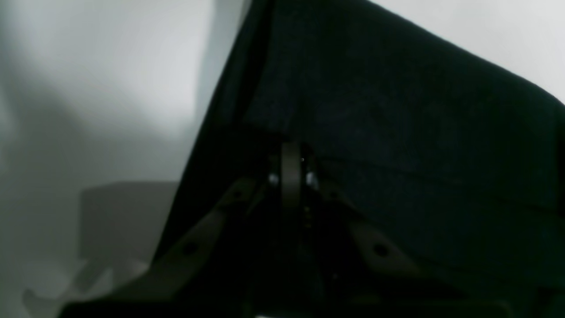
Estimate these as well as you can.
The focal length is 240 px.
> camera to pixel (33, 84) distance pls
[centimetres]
10.9 cm
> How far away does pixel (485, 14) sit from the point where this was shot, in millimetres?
136 mm
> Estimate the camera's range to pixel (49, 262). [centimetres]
11.3 cm
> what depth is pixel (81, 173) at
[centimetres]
11.3 cm
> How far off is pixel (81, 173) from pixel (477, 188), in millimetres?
223 mm
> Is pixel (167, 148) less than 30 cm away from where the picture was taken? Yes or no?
yes
